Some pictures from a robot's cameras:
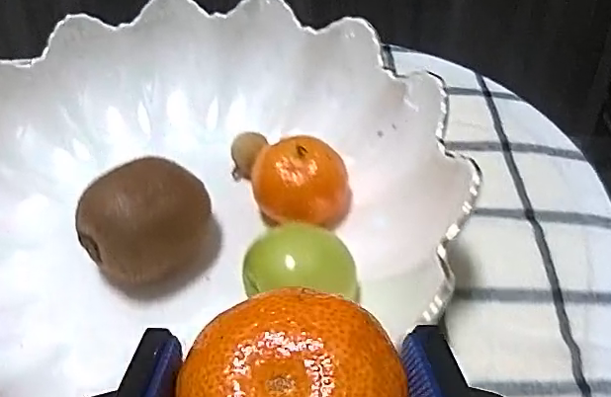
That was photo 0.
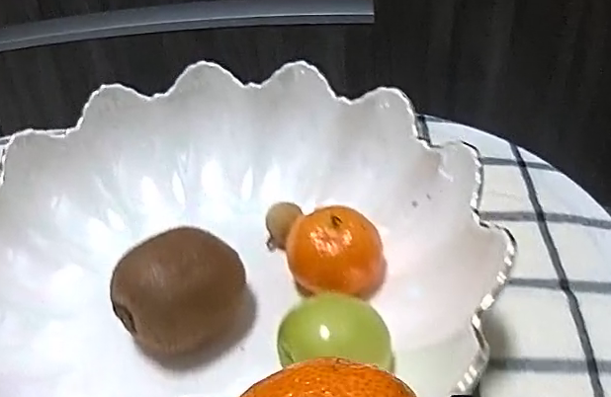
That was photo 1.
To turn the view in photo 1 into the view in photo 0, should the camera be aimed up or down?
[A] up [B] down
B

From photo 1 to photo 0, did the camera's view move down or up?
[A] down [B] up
A

